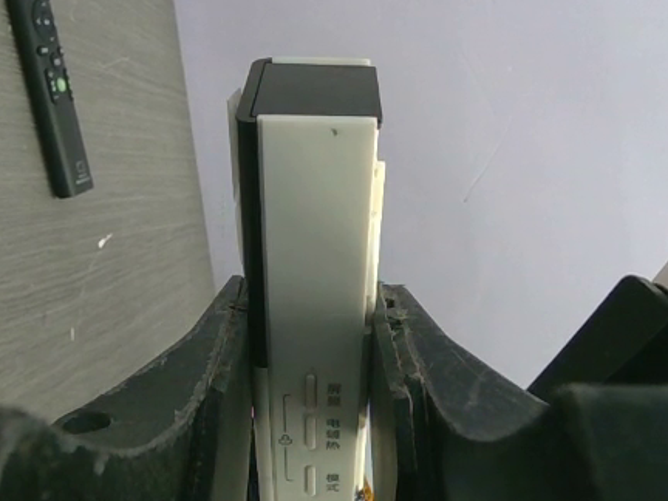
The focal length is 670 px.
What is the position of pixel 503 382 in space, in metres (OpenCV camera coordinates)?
(0.022, 0.017, 0.089)

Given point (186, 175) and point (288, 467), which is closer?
point (288, 467)

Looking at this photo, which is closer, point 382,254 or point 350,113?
point 350,113

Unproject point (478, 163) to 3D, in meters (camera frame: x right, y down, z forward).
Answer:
(0.173, -0.105, 0.792)

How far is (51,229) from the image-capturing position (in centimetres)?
42.5

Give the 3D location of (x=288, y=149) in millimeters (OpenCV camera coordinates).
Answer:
(-7, -16, 102)

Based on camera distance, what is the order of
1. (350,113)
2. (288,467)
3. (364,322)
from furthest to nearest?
(288,467) > (364,322) > (350,113)

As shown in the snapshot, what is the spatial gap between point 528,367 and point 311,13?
1.637 feet

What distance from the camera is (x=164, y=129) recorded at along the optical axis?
67.6 centimetres

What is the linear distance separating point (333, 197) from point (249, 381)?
0.125 ft

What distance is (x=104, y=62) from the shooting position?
0.539 metres

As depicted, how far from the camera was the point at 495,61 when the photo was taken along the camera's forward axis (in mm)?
780

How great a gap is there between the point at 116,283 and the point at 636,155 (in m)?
0.605

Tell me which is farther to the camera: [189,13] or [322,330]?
[189,13]

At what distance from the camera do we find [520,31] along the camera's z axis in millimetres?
775

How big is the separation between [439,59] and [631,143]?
0.247 meters

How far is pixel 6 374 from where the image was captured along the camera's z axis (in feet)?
1.177

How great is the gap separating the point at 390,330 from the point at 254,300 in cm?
2.5

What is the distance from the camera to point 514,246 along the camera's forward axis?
80.0 centimetres

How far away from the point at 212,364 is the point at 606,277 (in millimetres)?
780

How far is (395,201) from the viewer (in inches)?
31.56

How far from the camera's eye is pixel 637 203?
30.96 inches

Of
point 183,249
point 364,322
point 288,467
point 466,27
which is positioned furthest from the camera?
point 466,27
